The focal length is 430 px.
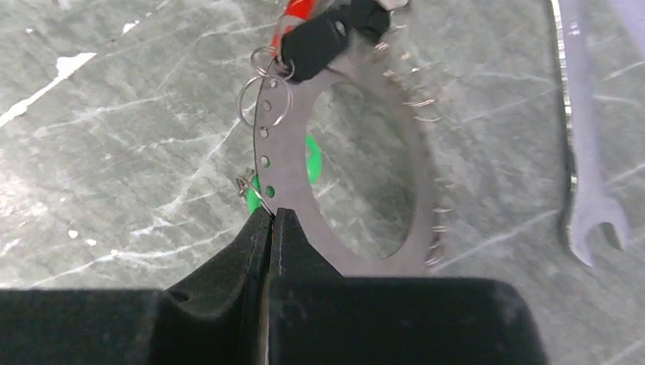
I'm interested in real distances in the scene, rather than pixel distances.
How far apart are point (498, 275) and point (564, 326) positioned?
0.061 meters

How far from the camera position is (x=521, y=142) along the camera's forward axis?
0.901ft

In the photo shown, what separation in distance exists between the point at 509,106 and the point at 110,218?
0.807 ft

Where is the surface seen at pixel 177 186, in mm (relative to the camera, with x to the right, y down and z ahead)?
(-82, 2, 234)

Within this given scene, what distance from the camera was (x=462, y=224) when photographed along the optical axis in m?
0.272

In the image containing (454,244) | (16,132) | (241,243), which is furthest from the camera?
(454,244)

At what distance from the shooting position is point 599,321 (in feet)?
0.983

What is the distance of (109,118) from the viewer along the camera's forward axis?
0.223 meters

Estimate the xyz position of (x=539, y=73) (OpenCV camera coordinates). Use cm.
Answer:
(13.5, -6.9, 27.2)

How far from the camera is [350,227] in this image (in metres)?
0.257

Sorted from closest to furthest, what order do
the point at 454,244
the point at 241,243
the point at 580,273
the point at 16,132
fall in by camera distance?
the point at 241,243 → the point at 16,132 → the point at 454,244 → the point at 580,273

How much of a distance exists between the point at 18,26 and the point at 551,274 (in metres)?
0.348

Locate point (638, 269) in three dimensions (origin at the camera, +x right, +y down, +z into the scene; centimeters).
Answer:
(21.1, 5.8, 30.2)

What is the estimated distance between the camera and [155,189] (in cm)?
23.2

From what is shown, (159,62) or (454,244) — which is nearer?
(159,62)

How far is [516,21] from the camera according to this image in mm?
266

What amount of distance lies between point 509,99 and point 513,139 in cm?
2.5

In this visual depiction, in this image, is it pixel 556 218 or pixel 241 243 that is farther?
pixel 556 218

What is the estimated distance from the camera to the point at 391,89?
251 millimetres

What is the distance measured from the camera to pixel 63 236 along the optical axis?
0.224m

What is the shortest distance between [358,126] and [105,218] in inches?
6.01

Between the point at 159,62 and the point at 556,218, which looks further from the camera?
the point at 556,218

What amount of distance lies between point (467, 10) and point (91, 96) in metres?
0.224
